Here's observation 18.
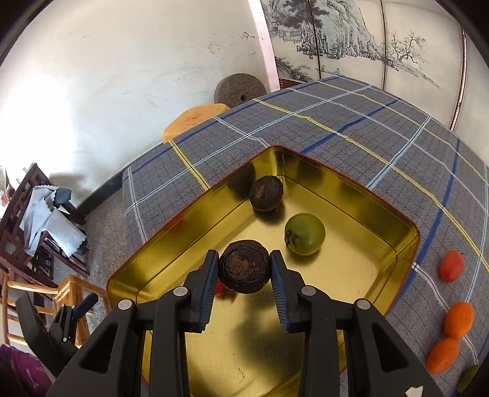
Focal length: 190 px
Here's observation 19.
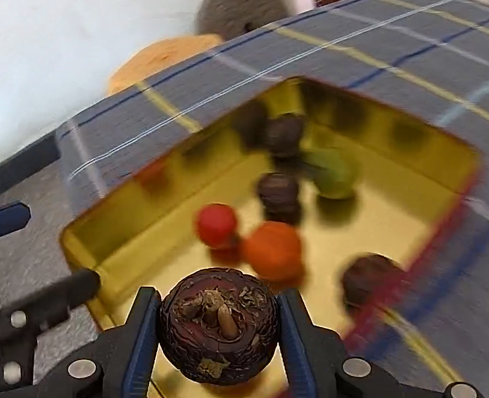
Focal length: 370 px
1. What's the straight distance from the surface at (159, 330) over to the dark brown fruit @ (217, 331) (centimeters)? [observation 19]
2.0 cm.
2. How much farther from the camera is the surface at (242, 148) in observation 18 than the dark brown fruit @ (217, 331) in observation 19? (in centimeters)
18.1 cm.
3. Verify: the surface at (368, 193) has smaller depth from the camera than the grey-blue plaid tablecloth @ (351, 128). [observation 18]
Yes.
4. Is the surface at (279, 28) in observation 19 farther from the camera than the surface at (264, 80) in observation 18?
No.
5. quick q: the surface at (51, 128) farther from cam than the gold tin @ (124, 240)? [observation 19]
Yes.
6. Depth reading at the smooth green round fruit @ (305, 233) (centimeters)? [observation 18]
14.6 cm.
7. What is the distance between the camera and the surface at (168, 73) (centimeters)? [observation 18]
105.5 cm.
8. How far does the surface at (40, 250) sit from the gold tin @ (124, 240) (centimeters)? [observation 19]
115.7 cm.
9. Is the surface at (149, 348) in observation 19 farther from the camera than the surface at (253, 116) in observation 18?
No.
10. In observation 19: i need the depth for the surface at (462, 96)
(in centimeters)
31.7 cm.
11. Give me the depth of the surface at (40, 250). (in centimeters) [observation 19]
120.8 cm.
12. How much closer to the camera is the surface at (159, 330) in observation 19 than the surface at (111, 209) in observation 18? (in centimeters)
120.6 cm.
